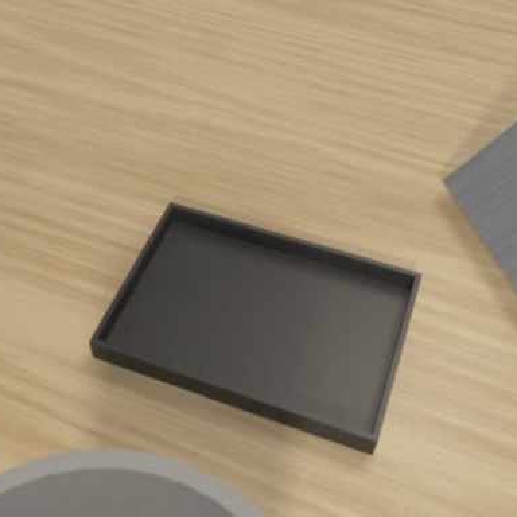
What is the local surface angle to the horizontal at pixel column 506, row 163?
45 deg
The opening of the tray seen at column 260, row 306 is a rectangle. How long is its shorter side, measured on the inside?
64 mm
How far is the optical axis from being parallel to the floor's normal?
39 deg
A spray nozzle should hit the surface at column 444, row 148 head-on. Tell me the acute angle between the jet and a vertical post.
0 deg
